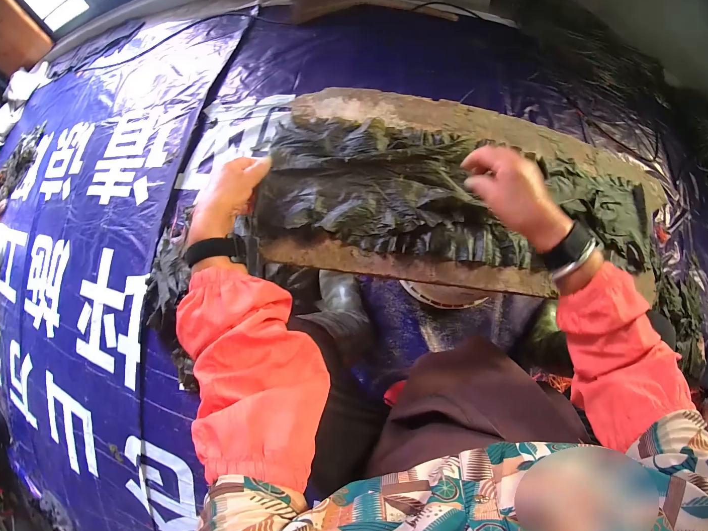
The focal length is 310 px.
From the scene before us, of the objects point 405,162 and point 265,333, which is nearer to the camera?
point 265,333

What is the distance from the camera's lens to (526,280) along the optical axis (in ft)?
1.27

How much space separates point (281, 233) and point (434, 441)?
0.32 m

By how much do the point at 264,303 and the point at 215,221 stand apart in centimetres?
10.7

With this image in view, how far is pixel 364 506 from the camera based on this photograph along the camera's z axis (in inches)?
7.28

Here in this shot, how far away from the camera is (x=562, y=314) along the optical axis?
284mm

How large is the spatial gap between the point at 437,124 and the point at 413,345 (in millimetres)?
510

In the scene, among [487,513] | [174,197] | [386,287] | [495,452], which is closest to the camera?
[487,513]

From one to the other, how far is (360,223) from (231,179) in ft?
0.57

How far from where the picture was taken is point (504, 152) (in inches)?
12.10

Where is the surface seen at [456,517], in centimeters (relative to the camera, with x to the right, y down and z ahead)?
(7.3, 18.1, 15.8)

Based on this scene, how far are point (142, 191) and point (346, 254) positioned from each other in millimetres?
930

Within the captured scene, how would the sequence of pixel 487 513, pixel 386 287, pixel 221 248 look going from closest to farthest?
pixel 487 513, pixel 221 248, pixel 386 287

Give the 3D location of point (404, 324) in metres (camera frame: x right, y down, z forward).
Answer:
(0.126, 0.147, 0.754)

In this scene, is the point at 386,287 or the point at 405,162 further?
the point at 386,287

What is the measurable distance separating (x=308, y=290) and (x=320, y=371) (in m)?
0.46

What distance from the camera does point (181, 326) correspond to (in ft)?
0.89

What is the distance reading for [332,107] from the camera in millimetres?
443

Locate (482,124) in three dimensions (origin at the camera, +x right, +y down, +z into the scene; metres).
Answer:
(0.204, -0.226, 0.427)

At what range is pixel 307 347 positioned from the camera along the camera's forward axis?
30.7 cm

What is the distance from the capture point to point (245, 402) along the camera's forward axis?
0.23 metres

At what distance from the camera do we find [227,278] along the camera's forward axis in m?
0.29
